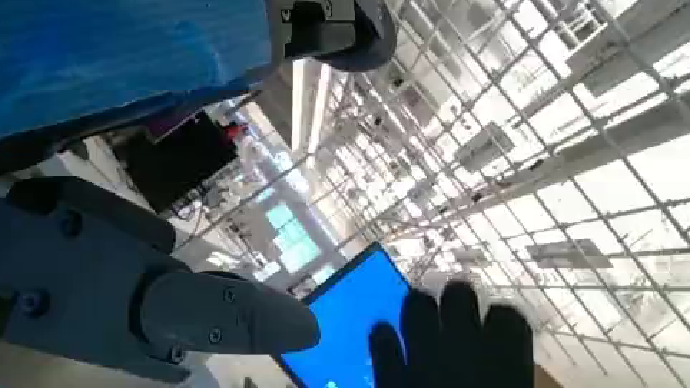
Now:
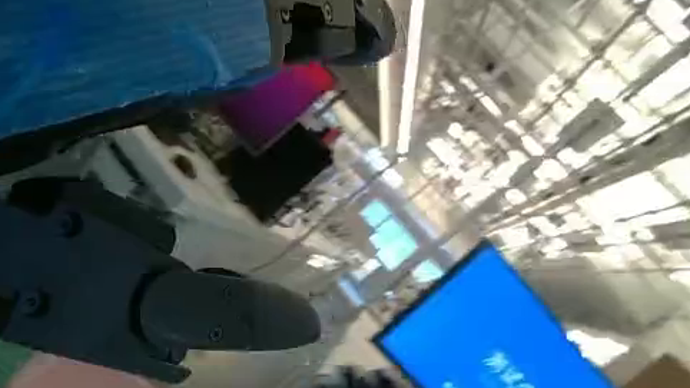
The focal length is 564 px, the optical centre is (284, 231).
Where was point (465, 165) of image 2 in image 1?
[370, 176]
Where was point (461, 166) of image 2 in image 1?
[365, 177]
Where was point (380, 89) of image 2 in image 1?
[294, 93]
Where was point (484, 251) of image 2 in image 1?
[375, 254]
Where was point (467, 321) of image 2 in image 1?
[355, 323]
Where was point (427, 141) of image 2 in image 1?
[335, 149]
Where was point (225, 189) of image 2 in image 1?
[120, 175]
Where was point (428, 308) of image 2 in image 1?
[318, 308]
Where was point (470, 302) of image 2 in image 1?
[358, 304]
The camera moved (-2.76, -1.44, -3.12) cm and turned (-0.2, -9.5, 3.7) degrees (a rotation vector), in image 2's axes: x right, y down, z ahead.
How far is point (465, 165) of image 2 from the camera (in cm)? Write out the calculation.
Match in image 1: (370, 176)
Lens distortion: small
Without the rotation = (370, 176) rotated by (0.2, 9.5, -3.7) degrees = (465, 163)
Disparity in y = 163 - 165 = -2 px, too small to triangulate
Depth by eye ~ 584.0 cm
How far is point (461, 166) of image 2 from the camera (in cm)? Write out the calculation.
Match in image 1: (365, 177)
Lens distortion: small
Without the rotation = (365, 177) rotated by (0.2, 9.5, -3.7) degrees = (460, 164)
Disparity in y = 164 - 166 = -2 px, too small to triangulate
Depth by eye ~ 583.7 cm
